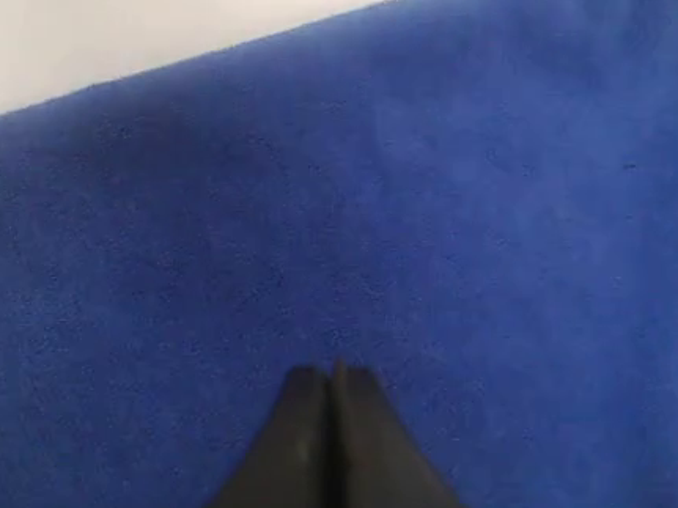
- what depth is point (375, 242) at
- 19.6 cm or so.
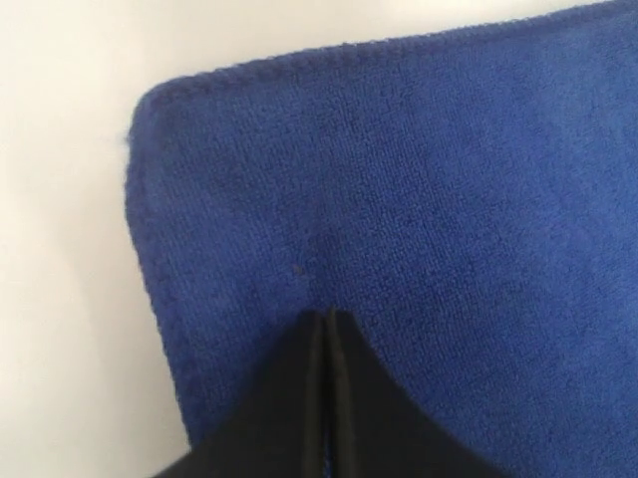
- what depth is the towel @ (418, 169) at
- 13.5 cm or so.
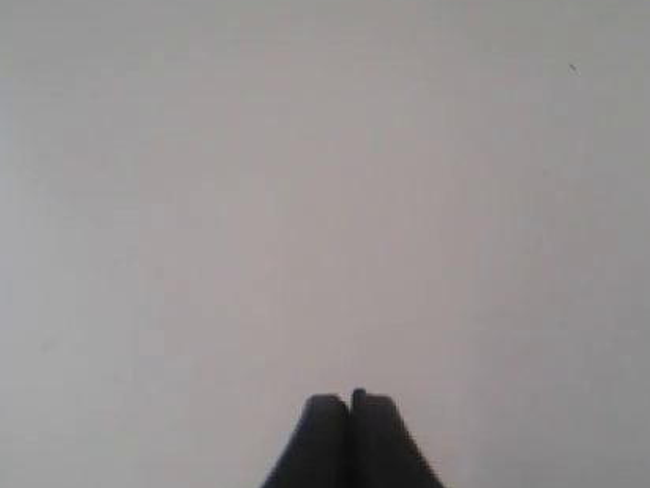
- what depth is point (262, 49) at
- 41.3 cm or so.
